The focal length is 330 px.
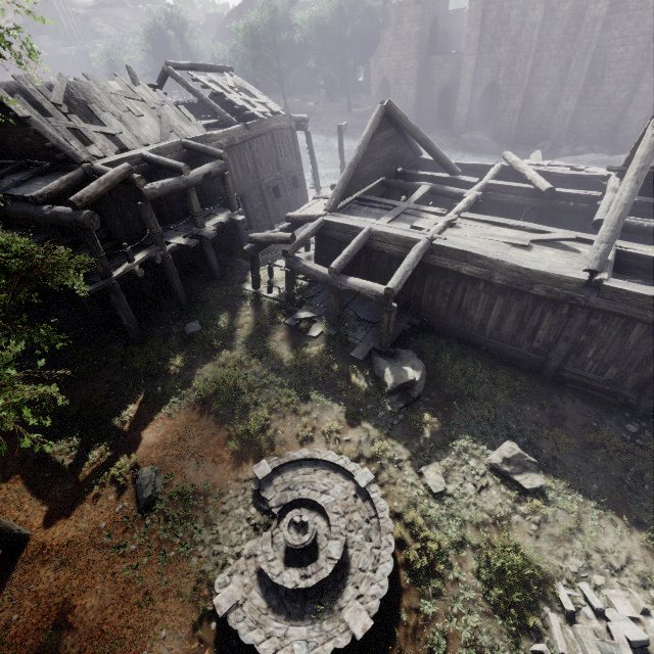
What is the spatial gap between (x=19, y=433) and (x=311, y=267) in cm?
1099

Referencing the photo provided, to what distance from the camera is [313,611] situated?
21.6ft

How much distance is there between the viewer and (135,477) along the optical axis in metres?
9.23

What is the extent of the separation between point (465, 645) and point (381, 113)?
1691cm

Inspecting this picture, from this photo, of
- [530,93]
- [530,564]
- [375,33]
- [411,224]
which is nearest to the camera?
[530,564]

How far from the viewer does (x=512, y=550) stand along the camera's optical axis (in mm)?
7145

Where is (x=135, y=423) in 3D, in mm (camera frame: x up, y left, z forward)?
(-3119, 6189, 10562)

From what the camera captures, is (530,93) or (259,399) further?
(530,93)

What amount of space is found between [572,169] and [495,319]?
30.0 feet

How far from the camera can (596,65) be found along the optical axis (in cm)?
2594

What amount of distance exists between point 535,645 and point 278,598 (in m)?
5.06

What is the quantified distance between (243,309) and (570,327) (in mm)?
11818

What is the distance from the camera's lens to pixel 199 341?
13234mm

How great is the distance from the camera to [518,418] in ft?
32.1

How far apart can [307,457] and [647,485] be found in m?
8.63

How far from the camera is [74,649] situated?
665 cm

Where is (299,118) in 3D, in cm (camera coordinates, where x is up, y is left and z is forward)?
(1452, 188, 2272)

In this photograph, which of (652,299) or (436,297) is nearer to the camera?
(652,299)

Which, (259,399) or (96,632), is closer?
(96,632)

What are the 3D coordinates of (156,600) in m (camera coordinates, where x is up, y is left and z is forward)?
(-5.96, 3.71, 7.13)

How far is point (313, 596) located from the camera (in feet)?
22.2

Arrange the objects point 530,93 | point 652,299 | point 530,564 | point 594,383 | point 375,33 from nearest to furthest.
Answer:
point 530,564
point 652,299
point 594,383
point 530,93
point 375,33

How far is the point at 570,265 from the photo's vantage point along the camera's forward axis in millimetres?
9453
